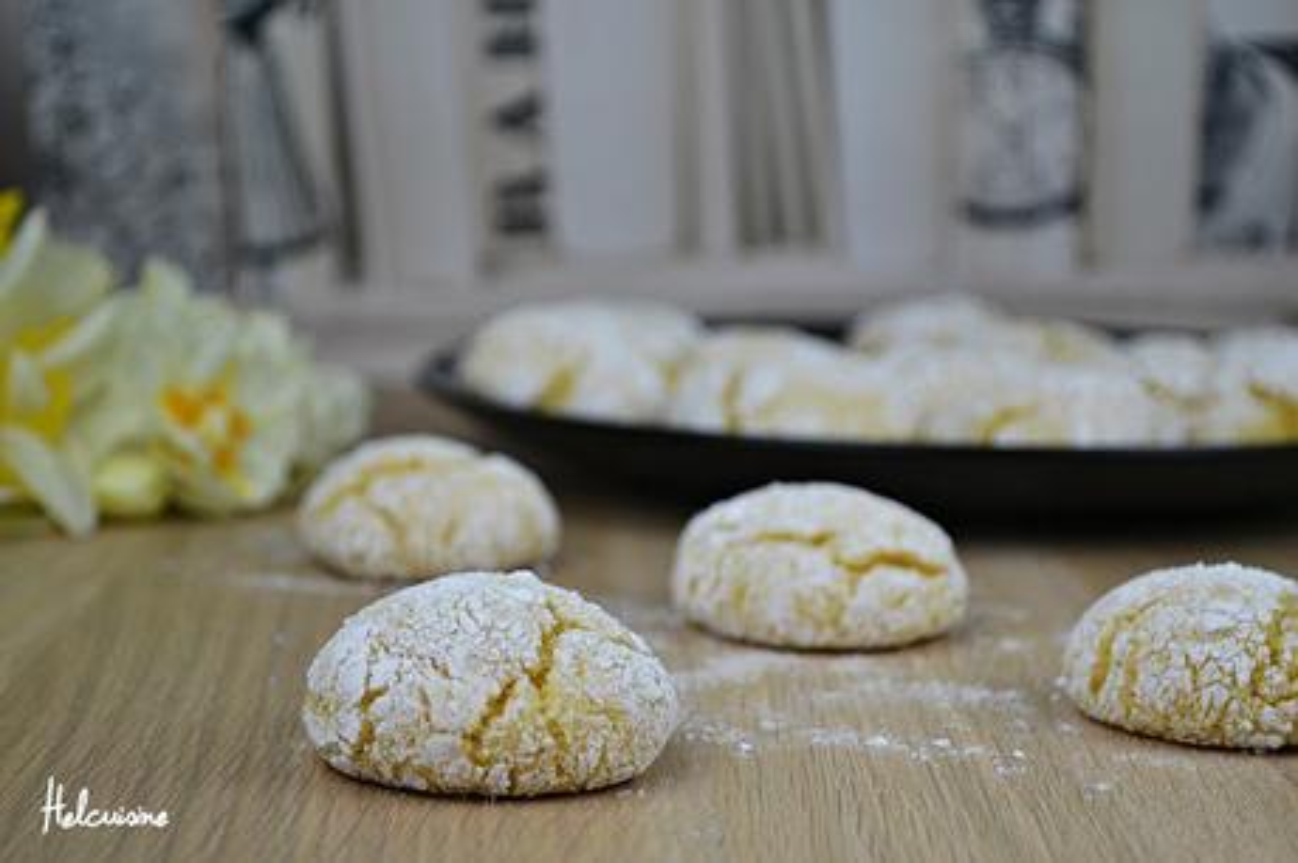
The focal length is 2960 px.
**How far from the camera would you say the spot at pixel (x=80, y=1) is in cm?**
67.2cm

**How far is the crinkle cookie @ (x=489, y=692) from me, looking through this camera in cm?**
38.1cm

**Which is the more distant of the spot at pixel (x=531, y=266) and the daffodil bloom @ (x=204, y=393)?**
the spot at pixel (x=531, y=266)

